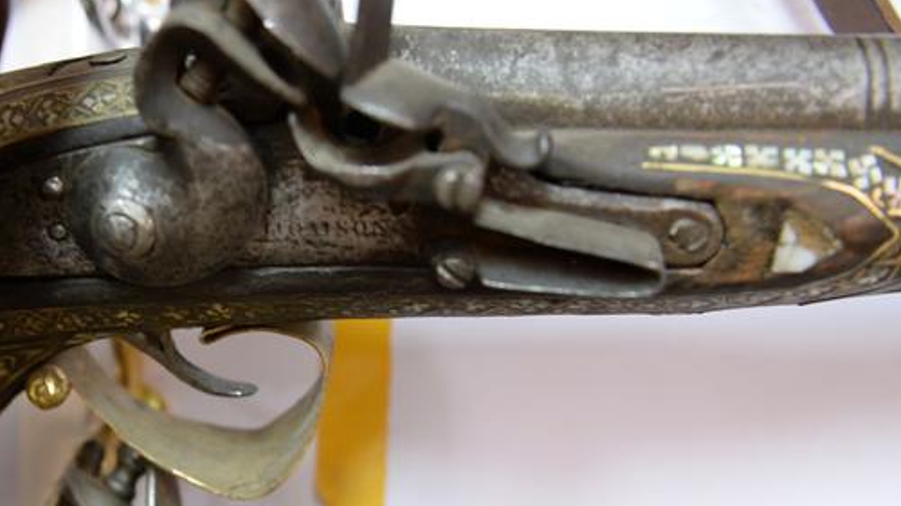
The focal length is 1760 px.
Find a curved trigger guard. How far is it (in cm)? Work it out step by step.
Position in the image: (208, 440)
Endpoints: (49, 364), (312, 433)
Size in pixels = √((312 - 49)² + (433 - 364)²) = 272 px
Physical size ≈ 10.6 cm
Depth = focal length × physical size / size in pixels = 1760 × 10.6 / 272 = 68.6 cm
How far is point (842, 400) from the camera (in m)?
0.723
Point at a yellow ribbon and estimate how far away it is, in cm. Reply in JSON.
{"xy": [355, 425], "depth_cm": 77.0}
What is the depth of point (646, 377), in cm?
74.1
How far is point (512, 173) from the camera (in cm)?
57.3
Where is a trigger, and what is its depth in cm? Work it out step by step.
Position in the image: (186, 366)
Endpoints: (125, 335), (247, 397)
Size in pixels = √((247 - 125)² + (397 - 335)²) = 137 px
Physical size ≈ 5.2 cm
Depth = focal length × physical size / size in pixels = 1760 × 5.2 / 137 = 66.8 cm
